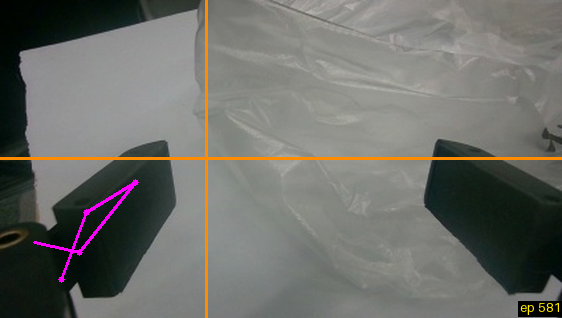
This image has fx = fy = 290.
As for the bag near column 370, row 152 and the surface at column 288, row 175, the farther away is the bag near column 370, row 152.
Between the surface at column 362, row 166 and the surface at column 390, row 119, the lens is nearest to the surface at column 390, row 119.
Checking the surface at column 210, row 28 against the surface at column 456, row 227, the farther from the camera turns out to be the surface at column 210, row 28.
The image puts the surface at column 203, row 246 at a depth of 15.1 cm.
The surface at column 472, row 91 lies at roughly 11.9 cm from the camera.
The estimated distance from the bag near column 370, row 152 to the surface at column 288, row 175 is 5.4 cm.
